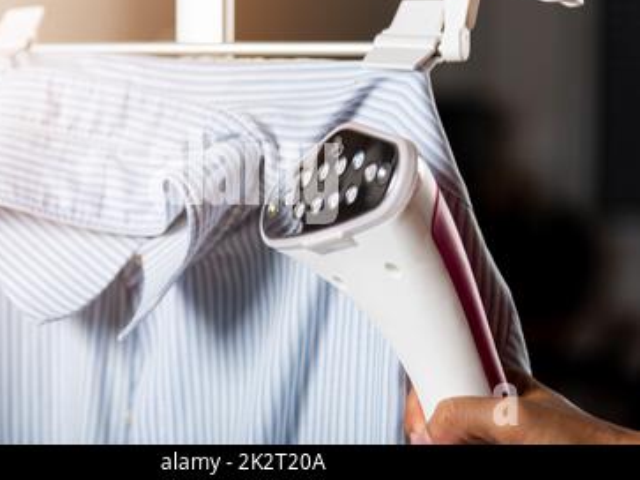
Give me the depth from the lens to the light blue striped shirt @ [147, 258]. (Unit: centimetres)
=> 124.1 cm
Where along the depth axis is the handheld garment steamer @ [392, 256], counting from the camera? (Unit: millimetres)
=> 1117 mm
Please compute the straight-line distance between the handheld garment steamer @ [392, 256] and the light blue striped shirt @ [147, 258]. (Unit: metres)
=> 0.190 m
